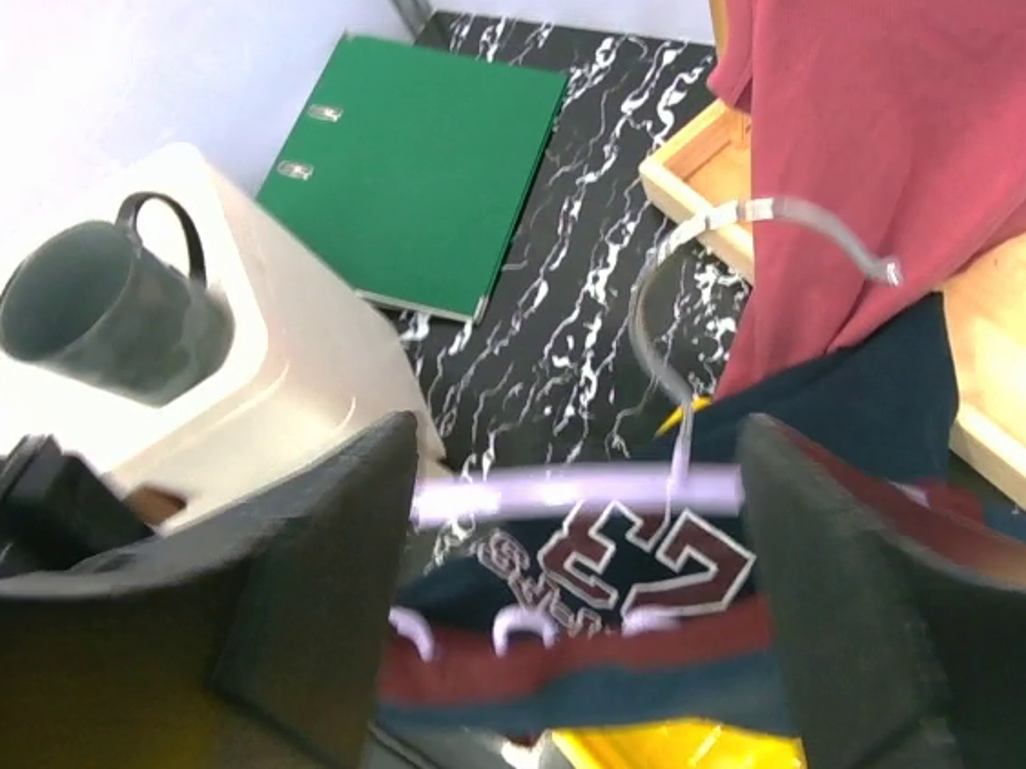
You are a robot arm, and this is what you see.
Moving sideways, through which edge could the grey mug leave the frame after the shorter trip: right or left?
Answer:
Left.
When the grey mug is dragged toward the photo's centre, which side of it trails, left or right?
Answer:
Left.
